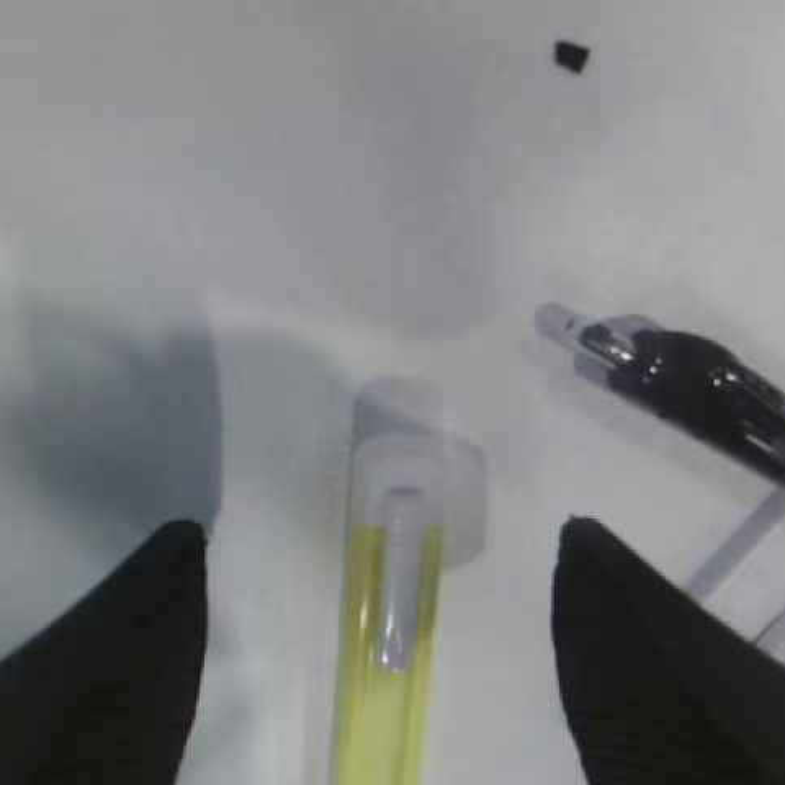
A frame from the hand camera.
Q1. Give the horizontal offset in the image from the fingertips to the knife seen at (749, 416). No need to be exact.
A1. 0.06 metres to the right

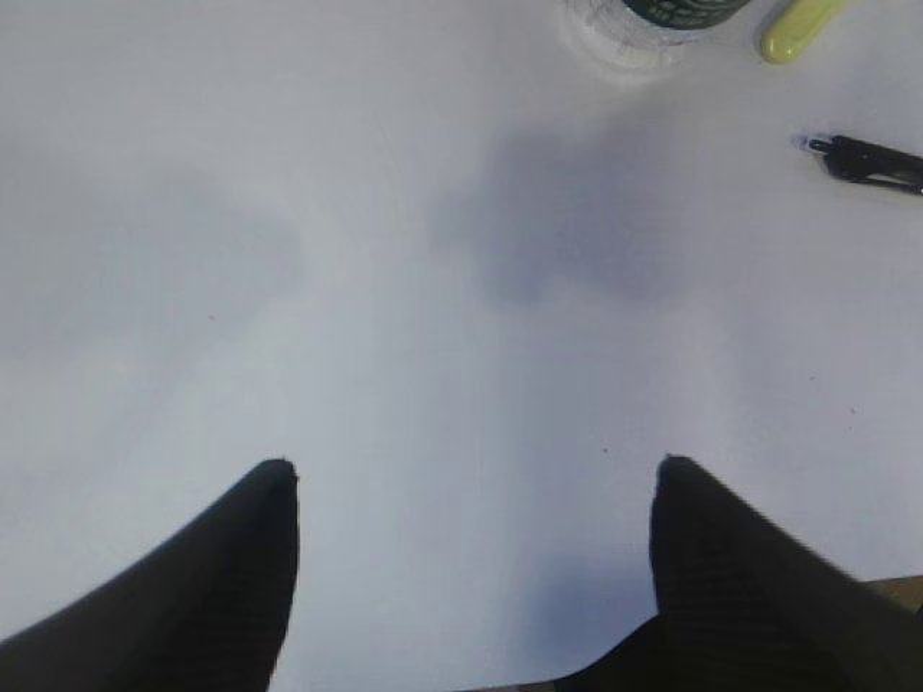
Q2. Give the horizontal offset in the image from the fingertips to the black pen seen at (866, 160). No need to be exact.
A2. 0.16 metres to the right

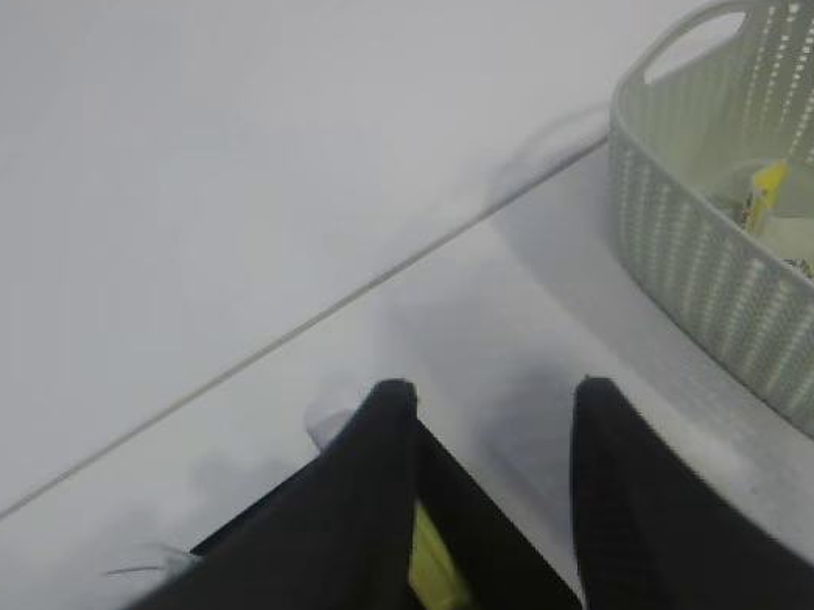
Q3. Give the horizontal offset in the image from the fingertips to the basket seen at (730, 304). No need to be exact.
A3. 0.09 metres to the right

